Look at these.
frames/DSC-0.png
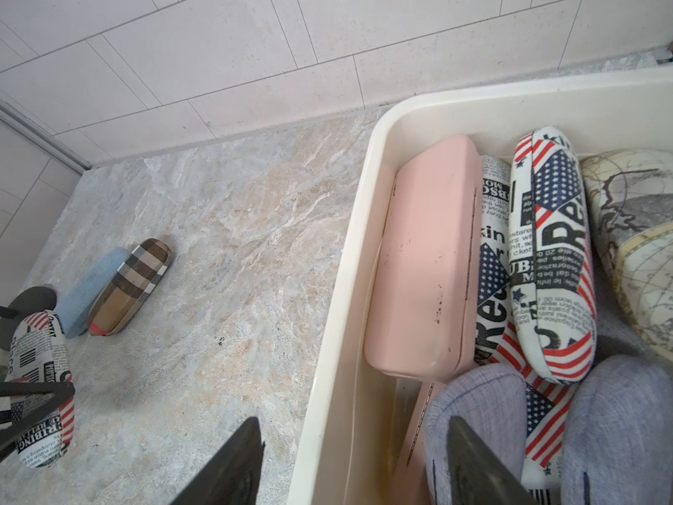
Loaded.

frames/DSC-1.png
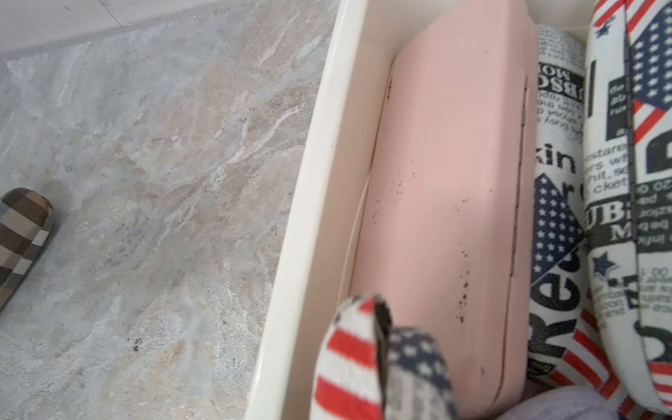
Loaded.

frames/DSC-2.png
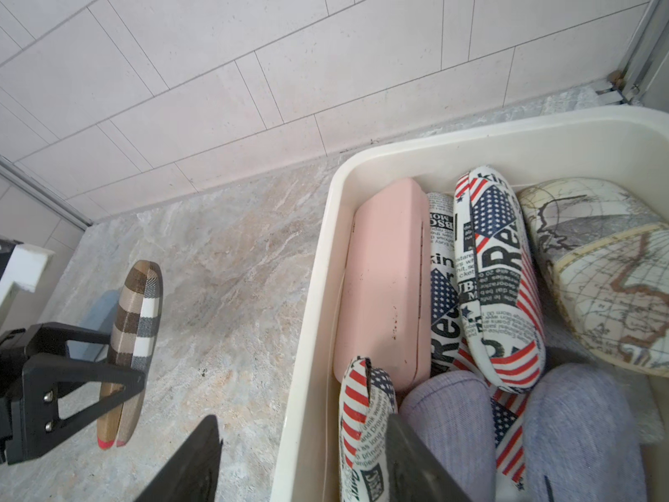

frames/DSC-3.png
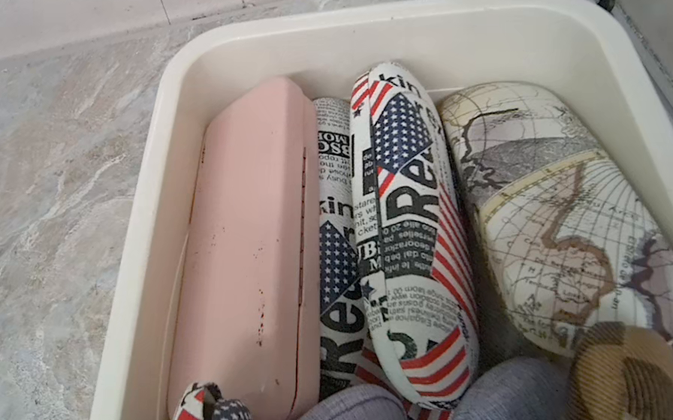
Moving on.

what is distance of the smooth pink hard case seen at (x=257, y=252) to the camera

22.0 cm

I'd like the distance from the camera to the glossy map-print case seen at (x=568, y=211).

21.8 cm

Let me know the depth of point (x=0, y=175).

46.9 cm

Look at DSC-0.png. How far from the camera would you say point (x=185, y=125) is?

60.6 cm

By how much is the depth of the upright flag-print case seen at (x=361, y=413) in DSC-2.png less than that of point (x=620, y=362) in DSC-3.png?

3.1 cm

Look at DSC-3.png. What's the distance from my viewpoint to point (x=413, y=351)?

19.8 cm

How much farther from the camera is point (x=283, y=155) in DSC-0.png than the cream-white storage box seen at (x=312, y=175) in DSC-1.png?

38.7 cm

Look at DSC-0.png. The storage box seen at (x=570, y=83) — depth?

19.6 cm

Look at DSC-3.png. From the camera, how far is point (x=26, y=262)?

42.1 cm

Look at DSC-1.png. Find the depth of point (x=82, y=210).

46.2 cm

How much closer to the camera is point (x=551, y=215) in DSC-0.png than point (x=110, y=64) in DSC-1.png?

40.2 cm

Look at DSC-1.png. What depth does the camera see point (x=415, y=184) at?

15.3 cm

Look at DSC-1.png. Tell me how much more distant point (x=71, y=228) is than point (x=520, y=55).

30.3 cm

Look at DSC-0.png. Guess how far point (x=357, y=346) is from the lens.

18.6 cm

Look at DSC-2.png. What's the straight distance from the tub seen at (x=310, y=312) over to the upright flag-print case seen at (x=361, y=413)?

8.8 cm

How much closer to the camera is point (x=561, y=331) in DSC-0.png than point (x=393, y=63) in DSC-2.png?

34.5 cm

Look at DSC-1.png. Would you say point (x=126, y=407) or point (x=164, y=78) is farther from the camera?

Point (x=164, y=78)

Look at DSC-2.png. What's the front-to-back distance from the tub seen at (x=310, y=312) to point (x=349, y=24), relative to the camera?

22.3 cm

